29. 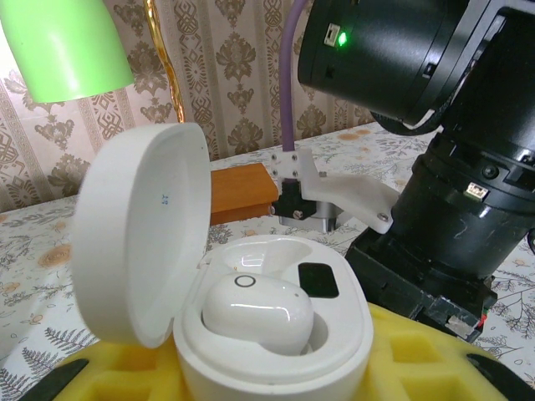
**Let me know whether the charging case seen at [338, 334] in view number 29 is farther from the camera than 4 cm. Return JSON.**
{"value": true}

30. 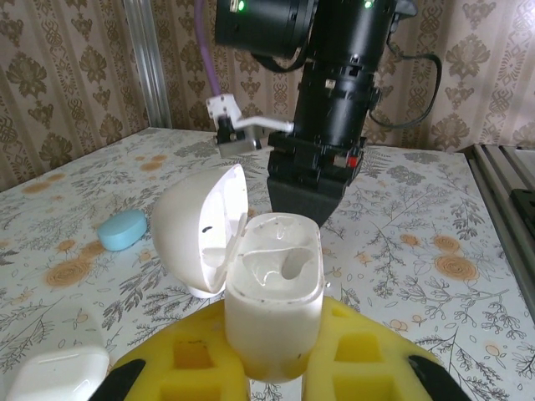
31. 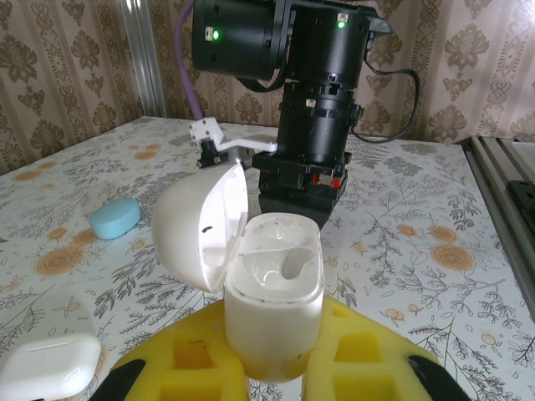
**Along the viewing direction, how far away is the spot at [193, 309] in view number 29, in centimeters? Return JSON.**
{"value_cm": 6.3}

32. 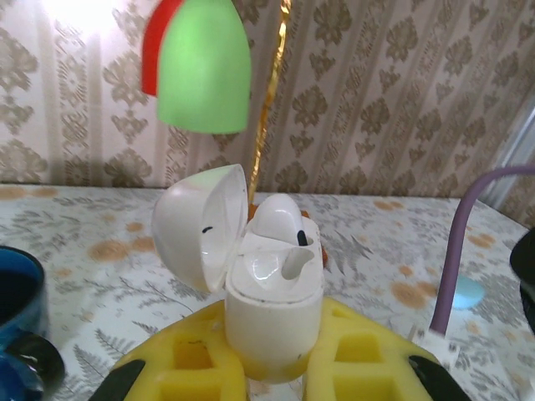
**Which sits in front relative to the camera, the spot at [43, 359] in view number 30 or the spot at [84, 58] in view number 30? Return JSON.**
{"value": "spot at [43, 359] in view number 30"}

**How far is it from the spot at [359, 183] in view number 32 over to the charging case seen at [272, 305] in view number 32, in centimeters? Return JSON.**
{"value_cm": 65.2}

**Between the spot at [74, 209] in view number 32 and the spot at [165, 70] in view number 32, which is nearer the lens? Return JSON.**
{"value": "spot at [165, 70] in view number 32"}

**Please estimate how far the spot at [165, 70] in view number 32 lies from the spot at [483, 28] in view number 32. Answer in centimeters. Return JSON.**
{"value_cm": 62.9}

